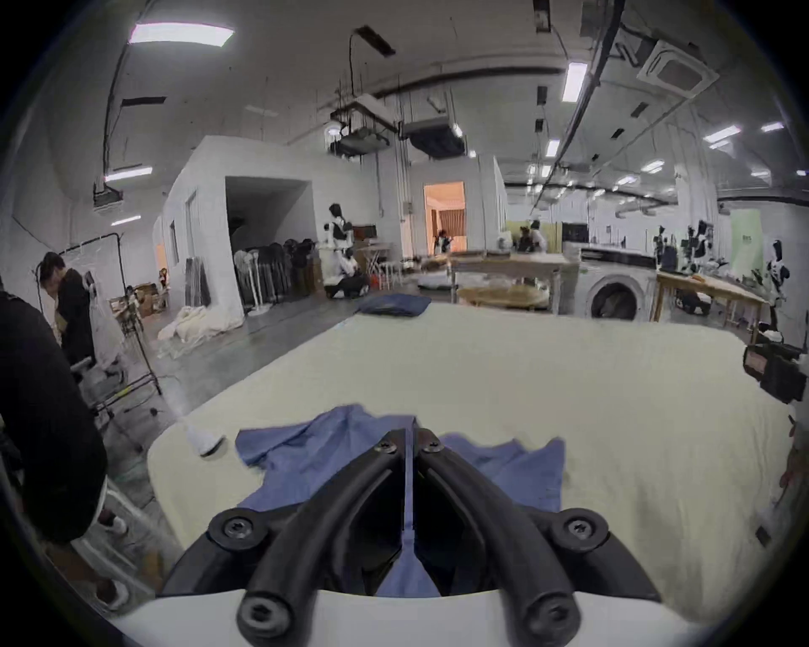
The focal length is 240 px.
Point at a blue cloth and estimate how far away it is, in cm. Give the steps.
Location: (383, 304)
Edges: (363, 302), (426, 307)
Apparent size = √((426 − 363)² + (307 − 302)²) = 63 px
True size ≈ 28.0 cm
Distance = focal length × true size / apparent size = 240 × 28.0 / 63 = 106.7 cm
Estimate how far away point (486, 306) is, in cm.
163.8
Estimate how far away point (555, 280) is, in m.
1.522
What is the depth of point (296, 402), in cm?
45.9
